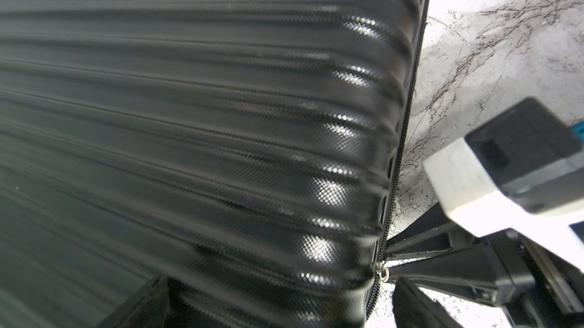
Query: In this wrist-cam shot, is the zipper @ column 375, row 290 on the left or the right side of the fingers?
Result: right
